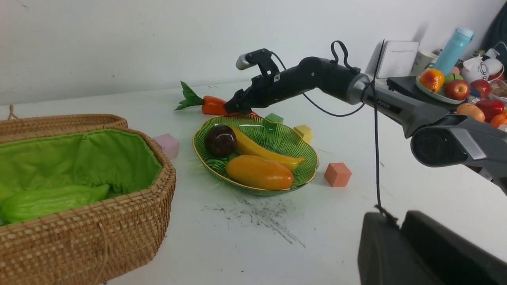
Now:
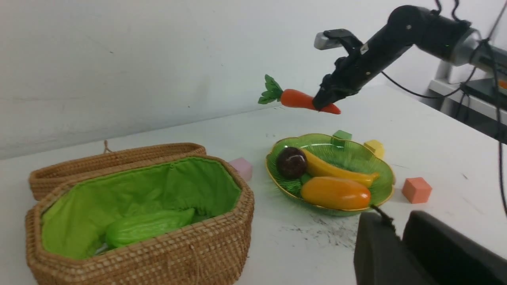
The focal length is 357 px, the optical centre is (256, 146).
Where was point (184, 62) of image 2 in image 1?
[109, 26]
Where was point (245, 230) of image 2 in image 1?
[163, 208]
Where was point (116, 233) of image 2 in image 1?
[14, 208]
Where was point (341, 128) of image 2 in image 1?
[274, 112]
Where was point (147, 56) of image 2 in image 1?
[65, 14]
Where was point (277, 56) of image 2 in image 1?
[213, 31]
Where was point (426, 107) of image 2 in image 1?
hidden
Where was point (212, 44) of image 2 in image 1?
[142, 10]
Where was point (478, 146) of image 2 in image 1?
[396, 137]
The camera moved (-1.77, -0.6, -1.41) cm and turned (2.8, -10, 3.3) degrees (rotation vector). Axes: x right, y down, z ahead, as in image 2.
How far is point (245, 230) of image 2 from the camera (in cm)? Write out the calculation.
Same point in image 1: (163, 208)
Lens distortion: small
Corrected for the turn = (163, 208) rotated by (-2.8, 10, -3.3) degrees = (231, 228)
Shift in x = 231 - 245 = -14 px
Pixels from centre = 231 - 256 = -25 px
Depth = (focal length · move right - pixels from centre · move ahead) / shift = (357 · (-1.77) - (-25) · (-1.41)) / (-14) = (-631.89 - 35.25) / (-14) = -667.14 / (-14) = 47.7 cm
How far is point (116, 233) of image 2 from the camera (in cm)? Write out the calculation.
Same point in image 1: (14, 208)
Lens distortion: small
Corrected for the turn = (14, 208) rotated by (-2.8, 10, -3.3) degrees = (98, 231)
Shift in x = 98 - 116 = -18 px
Pixels from centre = 98 - 256 = -158 px
Depth = (focal length · move right - pixels from centre · move ahead) / shift = (357 · (-1.77) - (-158) · (-1.41)) / (-18) = (-631.89 - 222.78) / (-18) = -854.67 / (-18) = 47.5 cm
